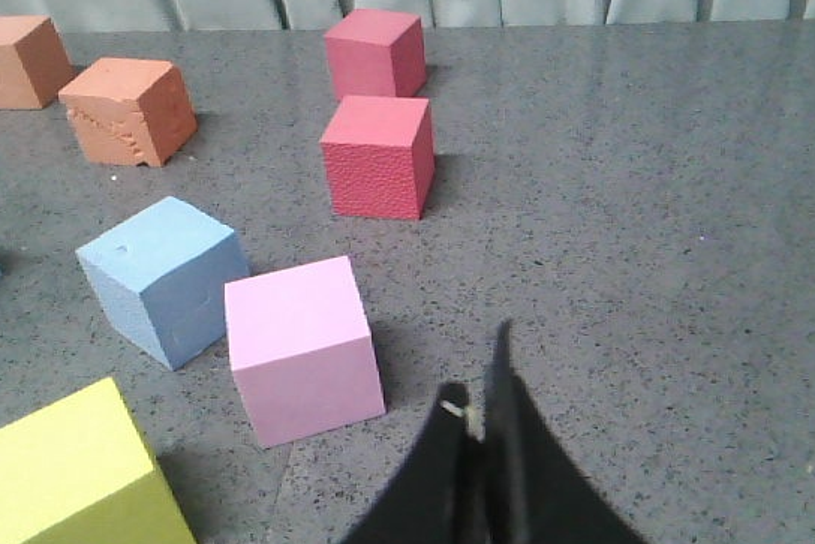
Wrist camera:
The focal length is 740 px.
Question: distance left right from fingers to the pink cube at x=298, y=333 (cm)? No need to be exact.
Answer: Left by 8 cm

Question: In image terms, is the blue block at x=159, y=270 left of the end effector? Answer yes or no.
Answer: Yes

Question: how far away is the pink cube at x=298, y=333 from the camera in this shot
(Unit: cm) No need to be exact.
Answer: 34 cm

Question: How far does the hand have to reach forward to get level with the blue block at x=159, y=270 (cm)? No need to be exact.
Answer: 25 cm

